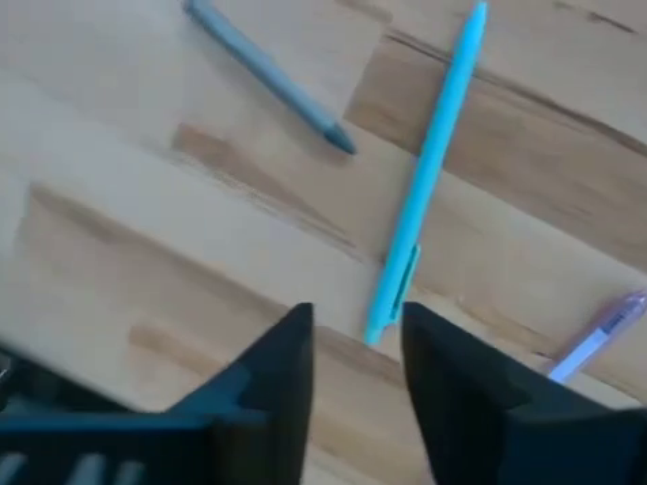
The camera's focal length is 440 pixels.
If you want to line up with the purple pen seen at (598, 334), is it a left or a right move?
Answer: right
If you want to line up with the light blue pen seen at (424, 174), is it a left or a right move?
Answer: right
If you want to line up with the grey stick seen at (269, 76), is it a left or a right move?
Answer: left
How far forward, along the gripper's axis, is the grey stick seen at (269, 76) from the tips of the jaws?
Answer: 3.9 inches
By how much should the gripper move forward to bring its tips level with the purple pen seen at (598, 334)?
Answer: 2.9 inches
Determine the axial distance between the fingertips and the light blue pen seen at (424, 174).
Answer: 3.4 inches
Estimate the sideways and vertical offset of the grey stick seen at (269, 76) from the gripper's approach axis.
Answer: 1.3 inches left, 2.3 inches up
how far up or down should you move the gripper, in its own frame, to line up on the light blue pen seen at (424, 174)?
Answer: 0.7 inches up
